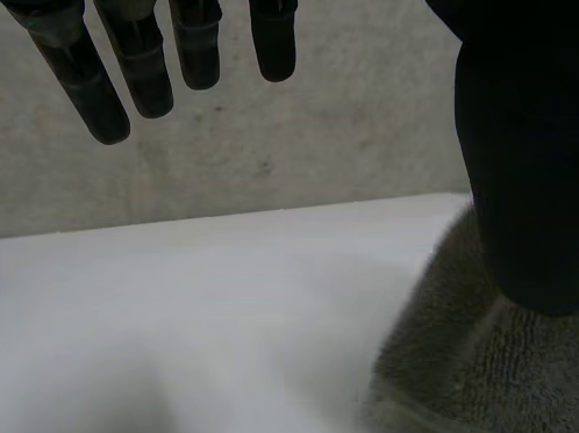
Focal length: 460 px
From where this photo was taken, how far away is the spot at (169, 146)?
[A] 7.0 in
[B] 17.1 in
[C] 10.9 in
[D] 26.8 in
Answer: D
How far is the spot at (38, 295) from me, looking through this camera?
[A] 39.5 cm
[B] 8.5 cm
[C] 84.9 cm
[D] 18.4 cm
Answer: A
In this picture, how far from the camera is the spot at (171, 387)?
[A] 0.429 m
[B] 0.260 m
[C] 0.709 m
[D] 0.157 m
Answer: B
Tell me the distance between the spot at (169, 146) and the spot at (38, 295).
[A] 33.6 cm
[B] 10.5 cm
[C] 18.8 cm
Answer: A
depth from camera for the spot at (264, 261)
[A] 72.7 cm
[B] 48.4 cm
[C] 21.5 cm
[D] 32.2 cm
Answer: B
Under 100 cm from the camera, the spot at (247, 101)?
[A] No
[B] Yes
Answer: B
